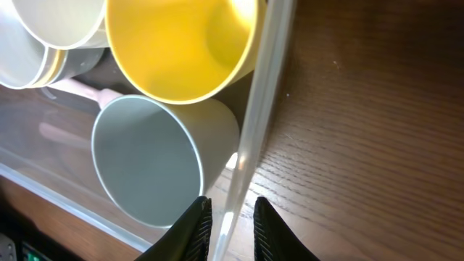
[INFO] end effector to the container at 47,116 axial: 205 mm.
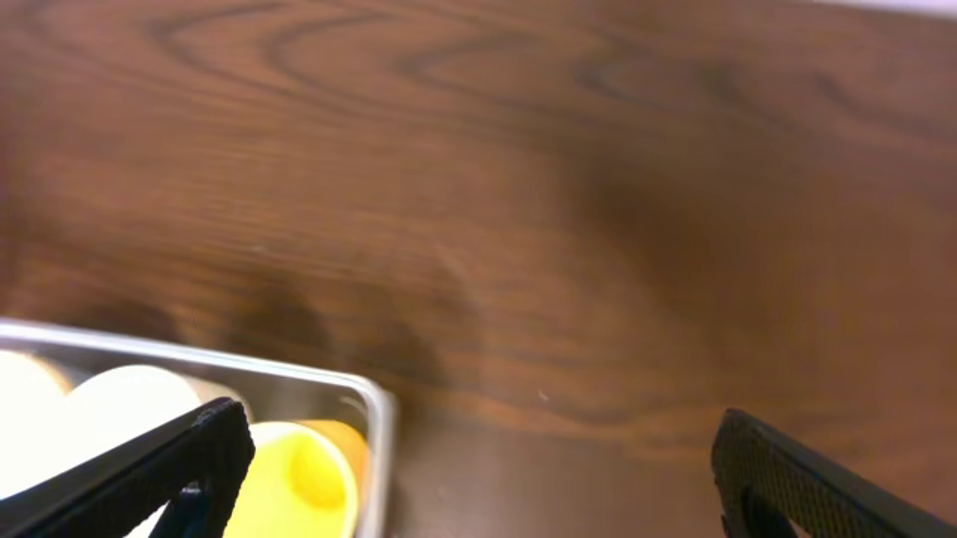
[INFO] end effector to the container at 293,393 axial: 180 mm.
